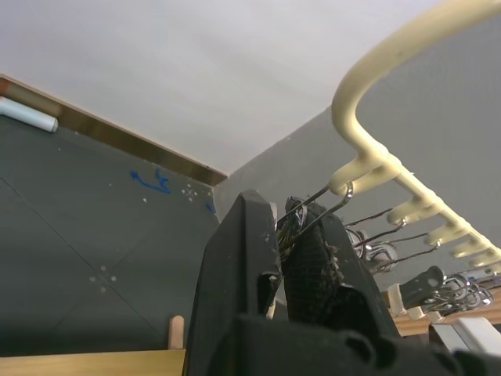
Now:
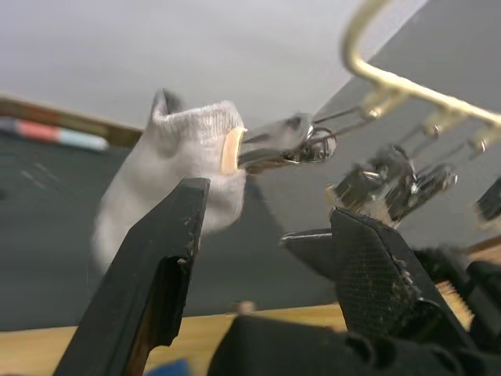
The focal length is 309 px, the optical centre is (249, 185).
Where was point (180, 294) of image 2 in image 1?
on the gripper
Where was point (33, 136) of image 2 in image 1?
out of view
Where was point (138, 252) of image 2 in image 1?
on the gripper
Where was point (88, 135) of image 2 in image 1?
[39, 112]
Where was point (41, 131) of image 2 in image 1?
out of view
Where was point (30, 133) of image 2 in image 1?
out of view
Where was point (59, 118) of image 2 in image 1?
[7, 87]
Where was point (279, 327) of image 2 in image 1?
on the gripper
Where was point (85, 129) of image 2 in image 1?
[37, 105]
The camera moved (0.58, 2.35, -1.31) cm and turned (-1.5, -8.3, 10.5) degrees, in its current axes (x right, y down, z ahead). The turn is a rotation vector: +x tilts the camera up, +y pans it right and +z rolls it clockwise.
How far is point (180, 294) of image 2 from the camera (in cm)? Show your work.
Same point in image 1: it moves with the camera, so can't triangulate
Depth ≈ 6.5 cm
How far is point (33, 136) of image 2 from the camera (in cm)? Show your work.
Same point in image 1: out of view, so can't triangulate
Depth ≈ 81.8 cm
